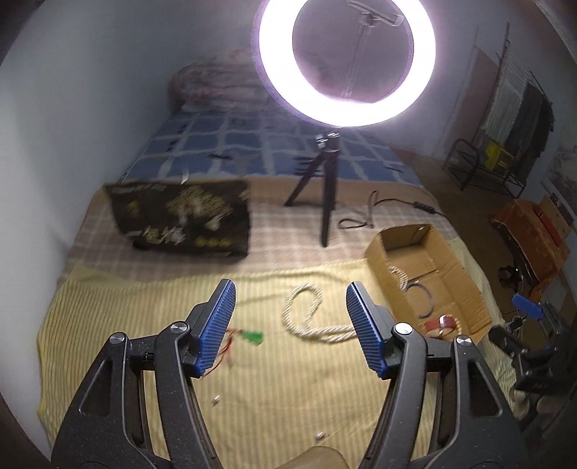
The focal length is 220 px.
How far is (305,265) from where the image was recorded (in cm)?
38.0

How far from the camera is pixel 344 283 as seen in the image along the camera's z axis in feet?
1.18

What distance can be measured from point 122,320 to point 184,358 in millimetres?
302

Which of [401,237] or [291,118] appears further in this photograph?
[291,118]

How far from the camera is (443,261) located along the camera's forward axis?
0.38 meters

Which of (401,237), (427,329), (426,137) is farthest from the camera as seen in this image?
(426,137)

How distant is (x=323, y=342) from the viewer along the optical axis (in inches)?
11.30

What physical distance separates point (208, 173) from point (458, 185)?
6.492 feet

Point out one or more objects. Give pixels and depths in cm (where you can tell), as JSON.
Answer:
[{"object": "cream rope necklace", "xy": [307, 316]}, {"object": "cardboard box", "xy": [465, 289], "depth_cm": 32.1}, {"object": "red cord", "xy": [252, 336]}, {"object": "black printed bag", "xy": [184, 217], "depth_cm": 30.7}, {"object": "black tripod", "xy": [328, 189], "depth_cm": 38.0}]

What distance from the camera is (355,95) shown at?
0.27 meters

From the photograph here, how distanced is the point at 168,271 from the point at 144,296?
0.205 feet

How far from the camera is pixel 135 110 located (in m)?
0.55

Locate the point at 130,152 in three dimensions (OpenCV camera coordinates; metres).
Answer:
(-0.527, -0.249, 0.571)

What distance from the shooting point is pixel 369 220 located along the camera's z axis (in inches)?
19.16

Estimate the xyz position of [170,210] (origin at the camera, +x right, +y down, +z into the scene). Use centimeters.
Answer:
(-17.6, -2.6, 29.7)

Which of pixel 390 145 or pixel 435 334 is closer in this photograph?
pixel 435 334

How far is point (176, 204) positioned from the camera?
0.29 meters

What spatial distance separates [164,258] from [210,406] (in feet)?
0.83
